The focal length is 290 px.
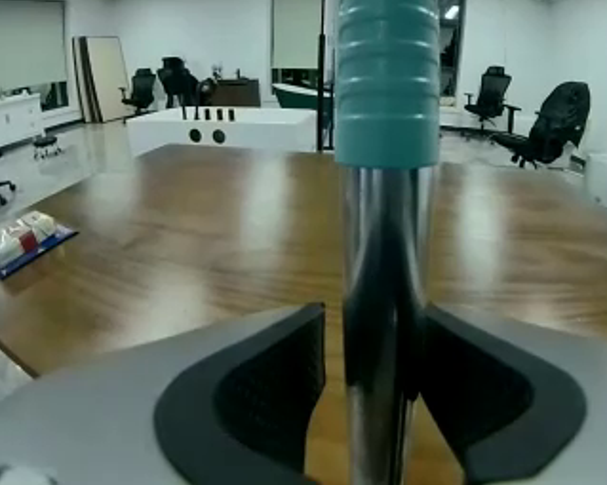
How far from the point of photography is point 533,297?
23.0 centimetres

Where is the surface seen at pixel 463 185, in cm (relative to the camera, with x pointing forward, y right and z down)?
(46.4, 29.1, -9.5)

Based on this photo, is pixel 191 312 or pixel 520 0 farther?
pixel 520 0

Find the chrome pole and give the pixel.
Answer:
(375, 242)

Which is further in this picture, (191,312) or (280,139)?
(280,139)

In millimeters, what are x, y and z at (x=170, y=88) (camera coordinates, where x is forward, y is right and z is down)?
(3291, -1810, -1870)

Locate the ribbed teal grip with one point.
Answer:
(383, 12)

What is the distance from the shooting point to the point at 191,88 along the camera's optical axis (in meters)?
3.308

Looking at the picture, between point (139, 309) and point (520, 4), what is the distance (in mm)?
5430

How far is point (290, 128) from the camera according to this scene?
1.790 meters

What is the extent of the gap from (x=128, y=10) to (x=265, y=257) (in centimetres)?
690.4

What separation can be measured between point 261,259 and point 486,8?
5.073m

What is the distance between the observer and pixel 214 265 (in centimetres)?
31.0

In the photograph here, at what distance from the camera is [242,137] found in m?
1.916

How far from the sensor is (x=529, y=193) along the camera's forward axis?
1.374 feet

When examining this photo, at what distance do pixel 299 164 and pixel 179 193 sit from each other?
0.239 m

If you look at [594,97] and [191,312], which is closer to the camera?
[191,312]

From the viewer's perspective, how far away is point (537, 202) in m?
0.386

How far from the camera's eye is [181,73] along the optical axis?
3.144 metres
